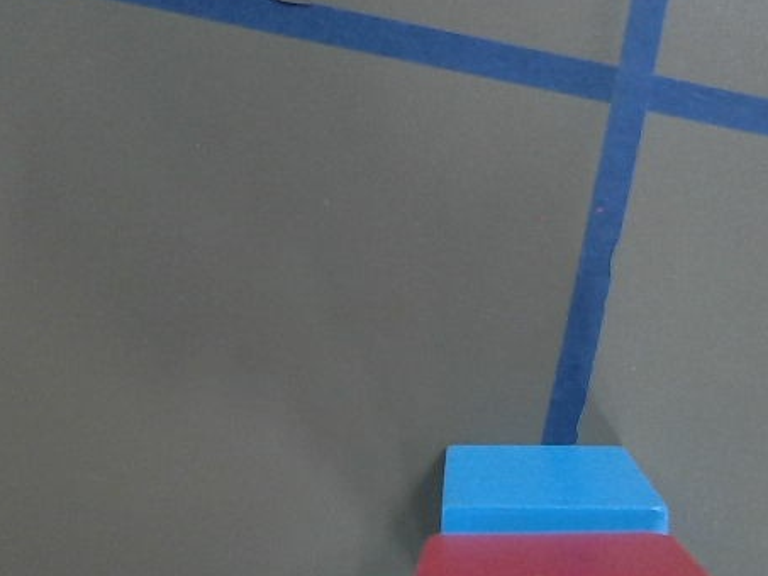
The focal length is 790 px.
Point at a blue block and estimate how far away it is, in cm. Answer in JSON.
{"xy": [502, 490], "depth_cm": 17.3}
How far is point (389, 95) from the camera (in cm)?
20.9
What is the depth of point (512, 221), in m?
0.213
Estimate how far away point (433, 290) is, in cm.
21.3
